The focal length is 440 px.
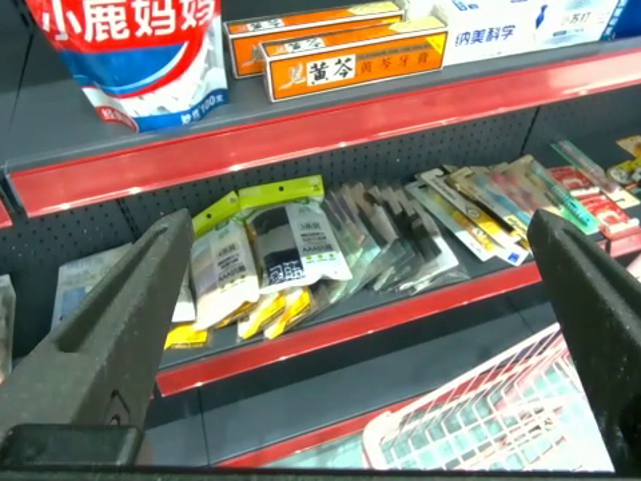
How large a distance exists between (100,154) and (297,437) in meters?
0.786

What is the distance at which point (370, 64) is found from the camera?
1.372 ft

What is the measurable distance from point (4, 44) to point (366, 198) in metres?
0.562

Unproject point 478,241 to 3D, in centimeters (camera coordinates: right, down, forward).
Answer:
(27.9, 0.1, 78.6)

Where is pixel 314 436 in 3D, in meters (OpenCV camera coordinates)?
(-0.014, 0.431, 0.980)

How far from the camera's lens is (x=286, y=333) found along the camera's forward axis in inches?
27.36

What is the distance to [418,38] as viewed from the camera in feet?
1.356

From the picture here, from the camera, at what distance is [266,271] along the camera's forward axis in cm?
67.0

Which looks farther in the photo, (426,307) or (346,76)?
(426,307)

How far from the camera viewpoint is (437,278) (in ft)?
2.429

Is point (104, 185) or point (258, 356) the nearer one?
point (104, 185)

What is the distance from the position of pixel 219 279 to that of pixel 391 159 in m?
0.408

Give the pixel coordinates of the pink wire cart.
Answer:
[526, 414]

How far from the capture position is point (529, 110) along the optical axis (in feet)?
2.951

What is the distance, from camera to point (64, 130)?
39.5cm

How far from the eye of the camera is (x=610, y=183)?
922mm

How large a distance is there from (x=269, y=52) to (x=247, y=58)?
50 millimetres
